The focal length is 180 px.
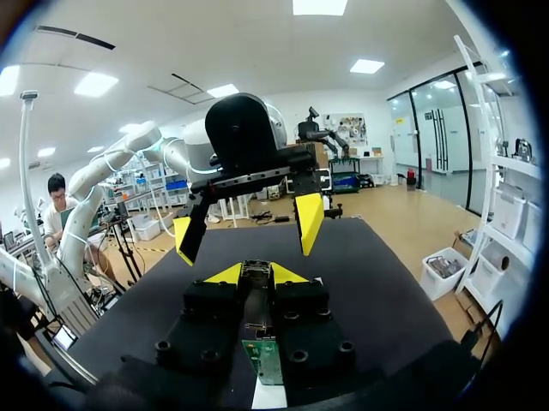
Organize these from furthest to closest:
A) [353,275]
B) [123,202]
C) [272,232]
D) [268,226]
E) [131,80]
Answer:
[131,80] > [123,202] > [268,226] > [272,232] > [353,275]

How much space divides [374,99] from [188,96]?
4.413 meters

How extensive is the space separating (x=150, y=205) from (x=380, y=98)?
6.889 m

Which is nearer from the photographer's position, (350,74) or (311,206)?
(311,206)

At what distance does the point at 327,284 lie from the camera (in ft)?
1.061

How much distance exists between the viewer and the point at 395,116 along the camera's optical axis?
10.575ft

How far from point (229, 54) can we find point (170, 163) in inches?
99.45

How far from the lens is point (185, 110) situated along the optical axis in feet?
12.785

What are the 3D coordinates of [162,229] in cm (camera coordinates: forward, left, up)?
(289.2, 179.1, -54.9)

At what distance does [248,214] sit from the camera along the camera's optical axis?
3.073 meters

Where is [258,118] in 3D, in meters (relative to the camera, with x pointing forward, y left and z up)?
(0.160, 0.003, 0.076)

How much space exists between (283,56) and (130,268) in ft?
11.377

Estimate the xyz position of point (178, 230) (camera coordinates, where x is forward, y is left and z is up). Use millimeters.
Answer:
(136, 68, -26)

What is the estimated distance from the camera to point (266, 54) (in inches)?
83.24

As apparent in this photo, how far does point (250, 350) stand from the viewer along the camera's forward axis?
0.317 feet

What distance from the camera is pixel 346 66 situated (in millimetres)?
2438

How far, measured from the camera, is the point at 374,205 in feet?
8.427

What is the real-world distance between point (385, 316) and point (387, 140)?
4806 millimetres

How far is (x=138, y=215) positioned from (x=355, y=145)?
4.993 meters

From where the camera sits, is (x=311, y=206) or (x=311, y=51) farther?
(x=311, y=51)

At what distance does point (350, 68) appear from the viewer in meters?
2.465

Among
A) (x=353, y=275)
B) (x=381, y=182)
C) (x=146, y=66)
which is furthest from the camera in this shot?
(x=381, y=182)

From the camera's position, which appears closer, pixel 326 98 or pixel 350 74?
pixel 350 74
